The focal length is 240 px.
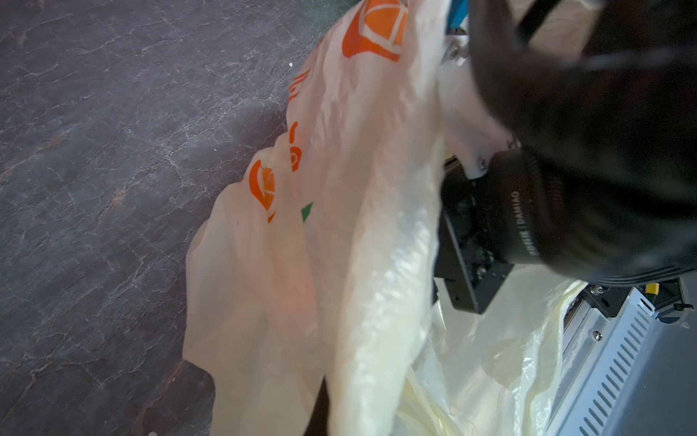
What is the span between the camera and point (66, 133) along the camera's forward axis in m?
0.277

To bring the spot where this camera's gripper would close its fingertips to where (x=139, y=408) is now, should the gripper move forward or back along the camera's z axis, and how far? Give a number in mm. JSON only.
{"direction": "forward", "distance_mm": 111}

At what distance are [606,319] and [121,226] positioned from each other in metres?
0.560

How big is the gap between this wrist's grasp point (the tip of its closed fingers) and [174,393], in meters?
0.211

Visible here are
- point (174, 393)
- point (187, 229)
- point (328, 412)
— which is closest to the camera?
point (328, 412)

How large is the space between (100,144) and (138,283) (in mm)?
164

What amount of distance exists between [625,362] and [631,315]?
5.7cm

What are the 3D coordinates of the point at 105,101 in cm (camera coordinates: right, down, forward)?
(-29.5, -13.2, 29.9)

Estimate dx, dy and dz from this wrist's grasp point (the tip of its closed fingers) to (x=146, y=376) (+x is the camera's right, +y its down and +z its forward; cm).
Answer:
(-17.3, 8.0, 11.9)

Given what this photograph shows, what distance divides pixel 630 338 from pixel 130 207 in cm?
59.1

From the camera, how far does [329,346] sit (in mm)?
71

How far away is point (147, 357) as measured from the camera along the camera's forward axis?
218mm

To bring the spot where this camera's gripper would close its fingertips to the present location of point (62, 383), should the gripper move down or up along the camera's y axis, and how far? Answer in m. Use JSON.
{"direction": "down", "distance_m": 0.079}

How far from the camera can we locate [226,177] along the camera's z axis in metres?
0.289

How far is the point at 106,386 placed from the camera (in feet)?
0.678

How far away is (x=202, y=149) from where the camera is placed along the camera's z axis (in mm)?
296

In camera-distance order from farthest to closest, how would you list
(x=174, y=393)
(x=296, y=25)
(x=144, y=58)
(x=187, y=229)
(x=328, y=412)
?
(x=296, y=25) → (x=144, y=58) → (x=187, y=229) → (x=174, y=393) → (x=328, y=412)

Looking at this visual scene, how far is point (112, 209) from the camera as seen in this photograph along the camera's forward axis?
0.843 feet

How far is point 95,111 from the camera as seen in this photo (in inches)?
11.50

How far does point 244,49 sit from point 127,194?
0.247 metres

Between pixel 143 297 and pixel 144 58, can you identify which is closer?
pixel 143 297

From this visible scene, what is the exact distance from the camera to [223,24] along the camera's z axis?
37.5cm

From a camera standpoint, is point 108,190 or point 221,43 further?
point 221,43

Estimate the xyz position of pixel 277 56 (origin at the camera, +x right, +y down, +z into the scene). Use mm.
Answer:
(-103, -225, 369)

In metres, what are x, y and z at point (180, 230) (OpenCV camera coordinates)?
(-0.176, 0.014, 0.260)

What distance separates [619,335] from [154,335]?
509 mm

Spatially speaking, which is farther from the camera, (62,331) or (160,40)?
(160,40)
